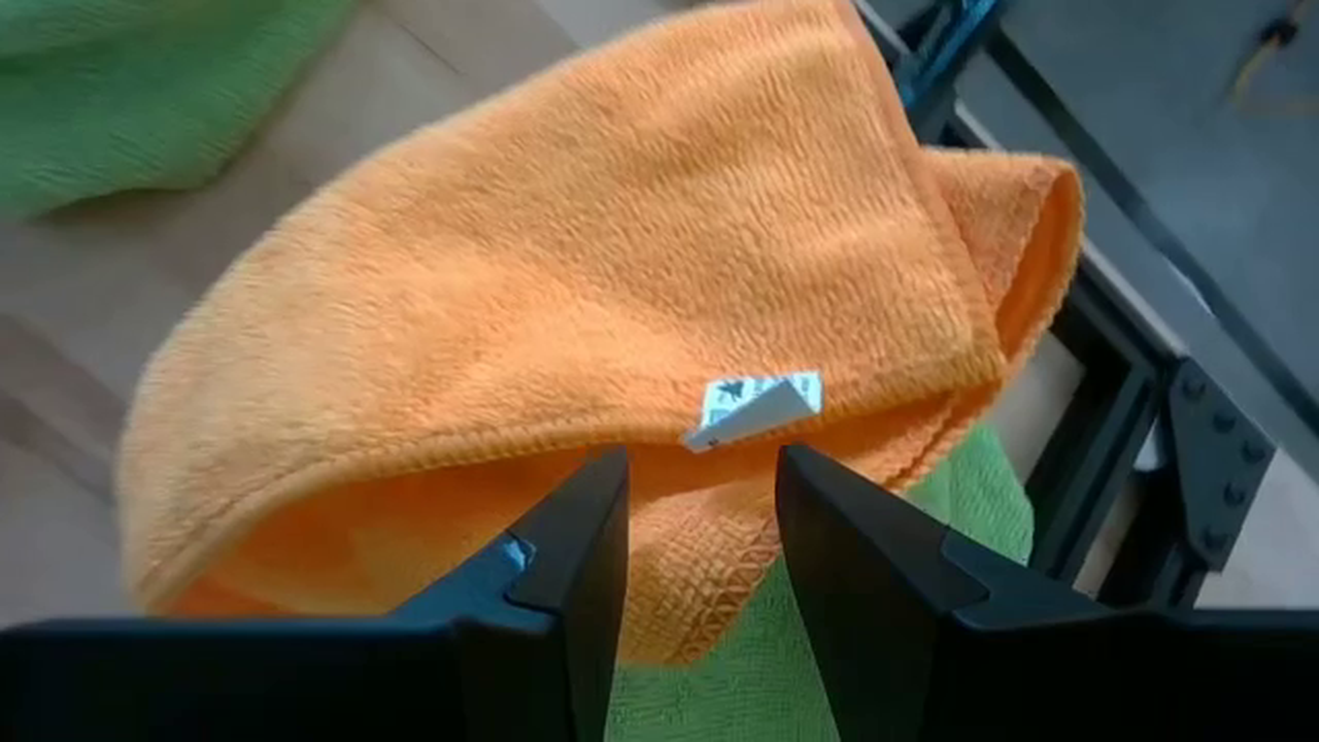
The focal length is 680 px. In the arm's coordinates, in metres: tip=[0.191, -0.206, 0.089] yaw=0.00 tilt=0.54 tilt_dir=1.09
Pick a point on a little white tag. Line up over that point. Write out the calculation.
Little white tag: at (751, 405)
Spot straight below the gripper: (711, 481)
Gap right in the picture ≈ 0.007 m
Gap up in the picture ≈ 0.013 m
Picture right, in the arm's axes = (cos(yaw), sin(yaw)) = (cos(0.00), sin(0.00)) = (1.000, 0.000)
Picture up, in the arm's axes = (-sin(yaw), cos(yaw)) = (0.000, 1.000)
Move = gap right × picture right + gap up × picture up = 0.007 × (1.000, 0.000) + 0.013 × (0.000, 1.000) = (0.007, 0.013) m
Target = tip + move = (0.191, -0.206) + (0.007, 0.013) = (0.198, -0.193) m
Distance to move = √(0.007² + 0.013²) = 0.015 m
Lined up already (within 0.02 m)? 0.015 < 0.02, so yes
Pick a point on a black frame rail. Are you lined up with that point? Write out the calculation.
Black frame rail: at (1072, 446)
Spot straight below the gripper: (711, 481)
Gap right in the picture ≈ 0.181 m
Gap up in the picture ≈ 0.005 m
Picture right, in the arm's axes = (cos(yaw), sin(yaw)) = (cos(0.00), sin(0.00)) = (1.000, 0.000)
Picture up, in the arm's axes = (-sin(yaw), cos(yaw)) = (0.000, 1.000)
Move = gap right × picture right + gap up × picture up = 0.181 × (1.000, 0.000) + 0.005 × (0.000, 1.000) = (0.181, 0.005) m
Target = tip + move = (0.191, -0.206) + (0.181, 0.005) = (0.372, -0.201) m
Distance to move = √(0.181² + 0.005²) = 0.181 m
Lined up (within 0.02 m)? 0.181 ≥ 0.02, so no
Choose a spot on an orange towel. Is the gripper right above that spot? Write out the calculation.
Orange towel: at (598, 310)
Spot straight below the gripper: (711, 481)
Gap right in the picture ≈ -0.015 m
Gap up in the picture ≈ 0.033 m
Picture right, in the arm's axes = (cos(yaw), sin(yaw)) = (cos(0.00), sin(0.00)) = (1.000, 0.000)
Picture up, in the arm's axes = (-sin(yaw), cos(yaw)) = (0.000, 1.000)
Move = gap right × picture right + gap up × picture up = -0.015 × (1.000, 0.000) + 0.033 × (0.000, 1.000) = (-0.015, 0.033) m
Target = tip + move = (0.191, -0.206) + (-0.015, 0.033) = (0.176, -0.173) m
Distance to move = √((-0.015)² + 0.033²) = 0.036 m
Lined up (within 0.02 m)? 0.036 ≥ 0.02, so no
